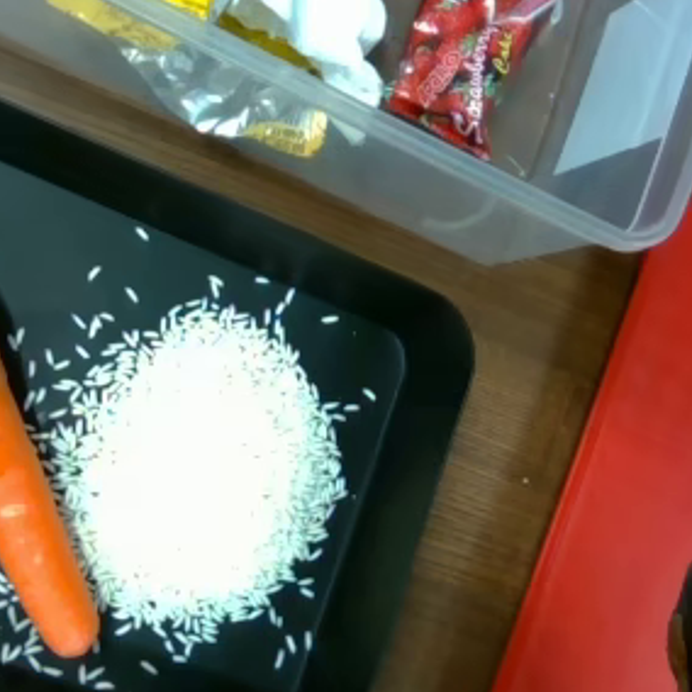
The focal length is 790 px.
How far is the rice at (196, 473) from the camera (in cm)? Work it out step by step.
Real size ≈ 10.7 cm
Opposite edges: (130, 352), (266, 600)
Size in the image = sqrt((266 - 130)^2 + (600 - 352)^2) = 283 px
Depth = focal length * real size / size in the image = 790 * 10.7 / 283 = 29.9 cm
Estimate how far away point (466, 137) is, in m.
0.309
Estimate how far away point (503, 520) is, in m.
0.331
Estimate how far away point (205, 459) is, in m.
0.298
